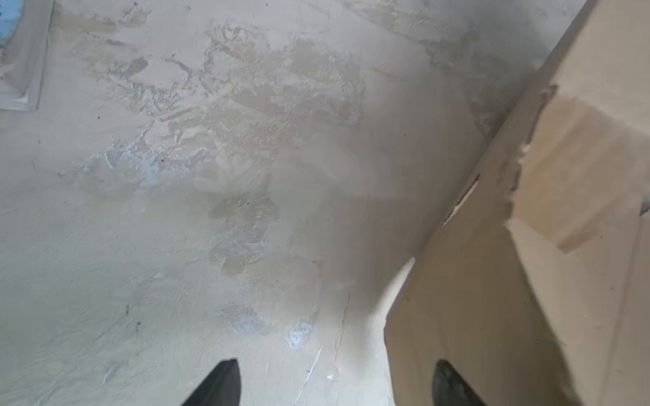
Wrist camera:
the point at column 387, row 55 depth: 31.2 centimeters
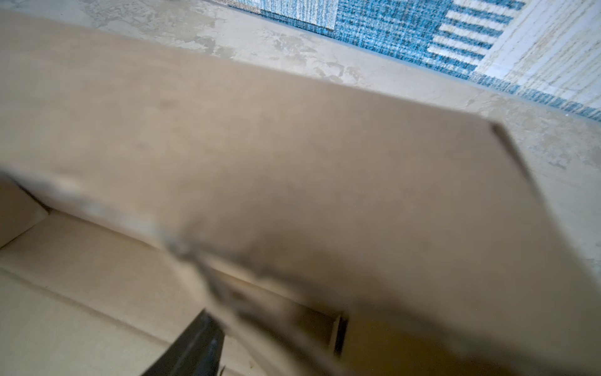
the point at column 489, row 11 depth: 24.8 centimeters
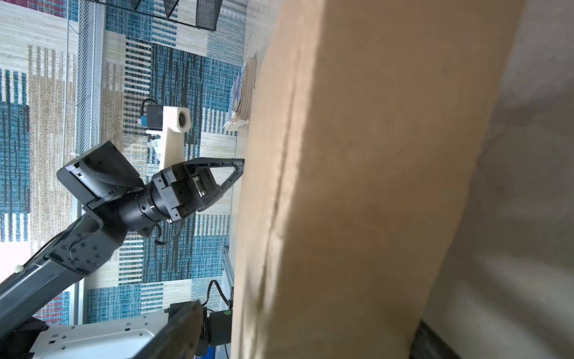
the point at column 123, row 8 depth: 62.6 centimeters
